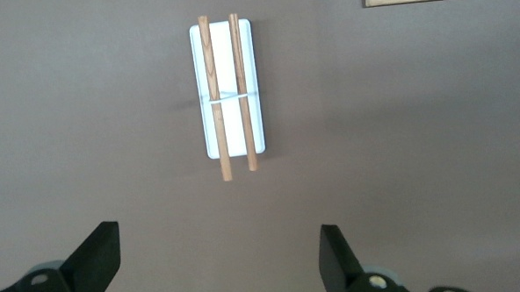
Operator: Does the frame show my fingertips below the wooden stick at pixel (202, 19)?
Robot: Yes.
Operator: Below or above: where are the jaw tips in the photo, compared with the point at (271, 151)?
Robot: Below.
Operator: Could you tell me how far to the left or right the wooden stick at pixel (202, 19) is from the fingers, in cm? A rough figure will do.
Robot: 4 centimetres to the left.
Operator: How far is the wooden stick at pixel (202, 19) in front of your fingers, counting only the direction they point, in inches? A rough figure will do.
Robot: 13 inches.
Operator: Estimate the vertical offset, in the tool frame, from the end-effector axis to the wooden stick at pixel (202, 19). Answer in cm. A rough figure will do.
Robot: 17 centimetres up.
